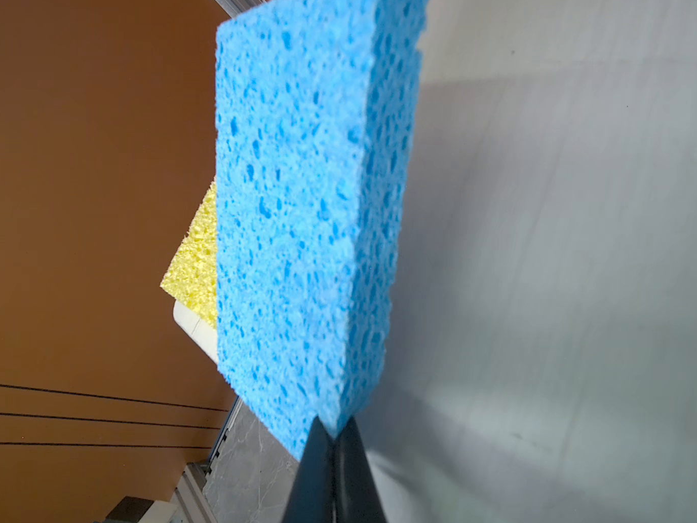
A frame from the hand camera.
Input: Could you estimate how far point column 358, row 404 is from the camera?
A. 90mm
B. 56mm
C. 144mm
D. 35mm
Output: A
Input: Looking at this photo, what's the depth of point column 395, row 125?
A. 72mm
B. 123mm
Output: A
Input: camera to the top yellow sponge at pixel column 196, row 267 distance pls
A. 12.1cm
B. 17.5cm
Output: B
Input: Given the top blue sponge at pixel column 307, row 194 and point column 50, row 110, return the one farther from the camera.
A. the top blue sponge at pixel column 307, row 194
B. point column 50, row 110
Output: B
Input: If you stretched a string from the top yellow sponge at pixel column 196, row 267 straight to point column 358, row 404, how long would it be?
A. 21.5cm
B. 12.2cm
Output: B
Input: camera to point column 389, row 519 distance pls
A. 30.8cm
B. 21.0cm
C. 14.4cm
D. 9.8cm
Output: D
